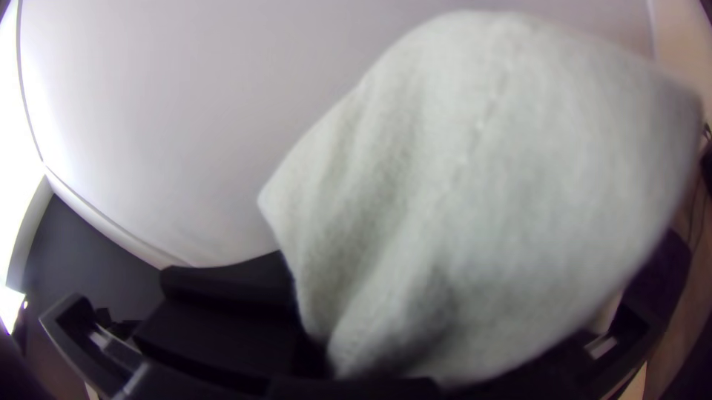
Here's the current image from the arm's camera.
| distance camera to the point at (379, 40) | 27.5 centimetres. |
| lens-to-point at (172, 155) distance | 44.5 centimetres. |
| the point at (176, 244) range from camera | 85.9 centimetres. |
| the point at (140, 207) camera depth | 66.4 centimetres. |
